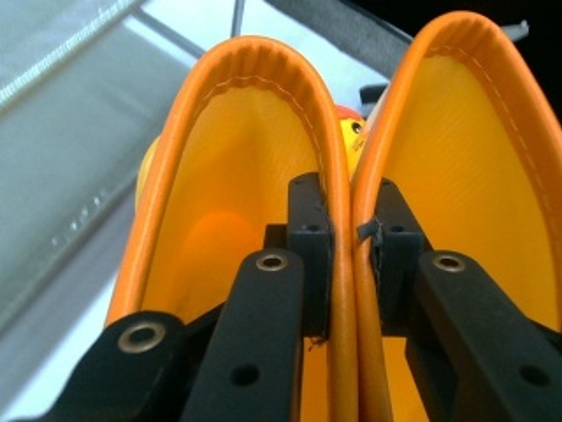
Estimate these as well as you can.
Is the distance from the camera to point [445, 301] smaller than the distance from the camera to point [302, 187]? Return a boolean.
true

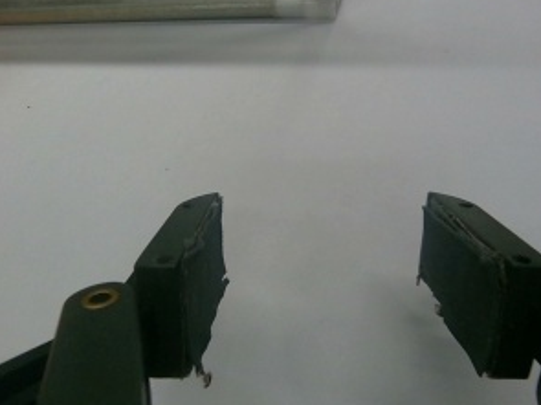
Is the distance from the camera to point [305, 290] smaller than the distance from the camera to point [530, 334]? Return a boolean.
false

